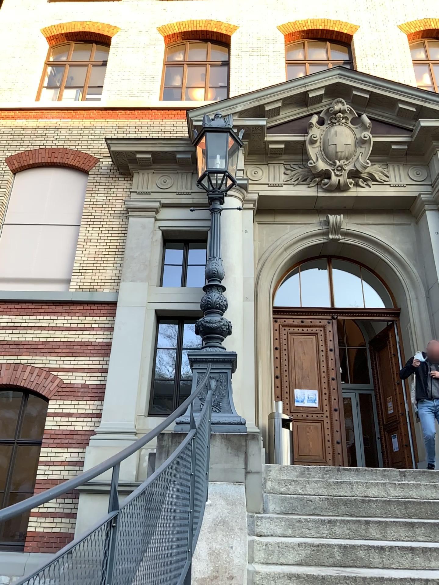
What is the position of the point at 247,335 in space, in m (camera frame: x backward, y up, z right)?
(-4.86, -0.49, 0.28)

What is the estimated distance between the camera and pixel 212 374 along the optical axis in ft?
14.6

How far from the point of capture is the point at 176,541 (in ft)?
7.72

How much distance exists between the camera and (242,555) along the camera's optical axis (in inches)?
119

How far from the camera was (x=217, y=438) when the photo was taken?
4.02 metres

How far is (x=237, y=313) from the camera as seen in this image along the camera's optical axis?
495cm

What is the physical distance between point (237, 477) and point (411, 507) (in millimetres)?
1365

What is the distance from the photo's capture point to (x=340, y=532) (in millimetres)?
3363

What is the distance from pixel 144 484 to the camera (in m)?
2.08

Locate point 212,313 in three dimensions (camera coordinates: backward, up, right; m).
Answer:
(-4.77, -0.26, -0.06)

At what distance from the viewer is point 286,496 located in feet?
12.9

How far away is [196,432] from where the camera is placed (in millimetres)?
2818

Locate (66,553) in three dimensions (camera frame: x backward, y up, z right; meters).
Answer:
(-1.53, -0.84, -0.48)

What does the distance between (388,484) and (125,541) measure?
10.2 ft
